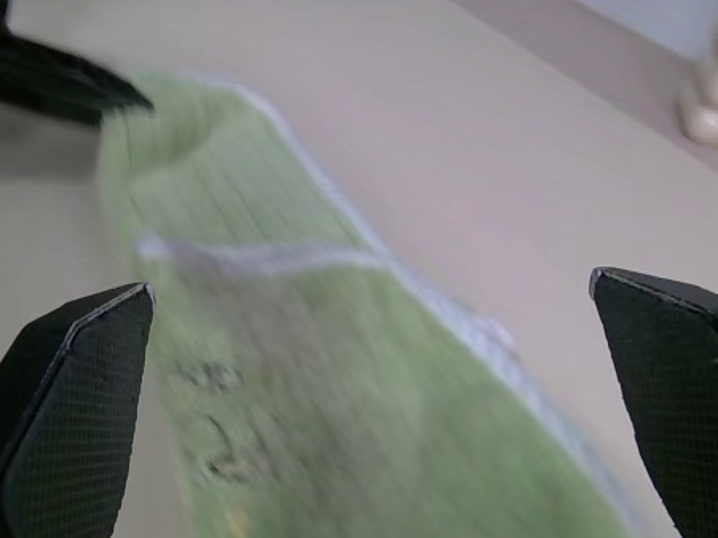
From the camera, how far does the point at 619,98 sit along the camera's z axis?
52.6 cm

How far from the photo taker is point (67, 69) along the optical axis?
10.58 inches

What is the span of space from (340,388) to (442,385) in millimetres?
33

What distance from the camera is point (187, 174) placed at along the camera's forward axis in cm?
30.4

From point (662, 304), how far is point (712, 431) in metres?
0.02

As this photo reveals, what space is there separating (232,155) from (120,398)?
0.26 metres

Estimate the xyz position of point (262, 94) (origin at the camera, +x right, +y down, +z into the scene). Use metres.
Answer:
(-0.060, -0.109, 0.388)

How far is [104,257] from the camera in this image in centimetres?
24.7

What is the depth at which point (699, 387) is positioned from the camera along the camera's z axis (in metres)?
0.08

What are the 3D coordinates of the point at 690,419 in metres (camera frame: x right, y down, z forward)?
(0.041, 0.018, 0.080)

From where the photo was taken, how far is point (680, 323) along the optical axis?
8.2 centimetres

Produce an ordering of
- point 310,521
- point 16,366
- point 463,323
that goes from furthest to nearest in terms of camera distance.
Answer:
1. point 463,323
2. point 310,521
3. point 16,366

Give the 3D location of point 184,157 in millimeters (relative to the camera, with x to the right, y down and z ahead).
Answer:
(-89, -57, 315)

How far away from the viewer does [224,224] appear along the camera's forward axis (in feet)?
0.90

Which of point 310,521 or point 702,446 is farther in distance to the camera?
point 310,521

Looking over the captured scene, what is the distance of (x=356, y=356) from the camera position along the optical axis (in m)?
0.21

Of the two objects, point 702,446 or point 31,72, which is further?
point 31,72

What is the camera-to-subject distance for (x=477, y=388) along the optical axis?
204mm

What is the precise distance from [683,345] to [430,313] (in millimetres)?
145

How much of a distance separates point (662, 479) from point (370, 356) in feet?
0.43

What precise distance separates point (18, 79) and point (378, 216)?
175 mm

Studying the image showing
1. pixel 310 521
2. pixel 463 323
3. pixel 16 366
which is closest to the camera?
pixel 16 366
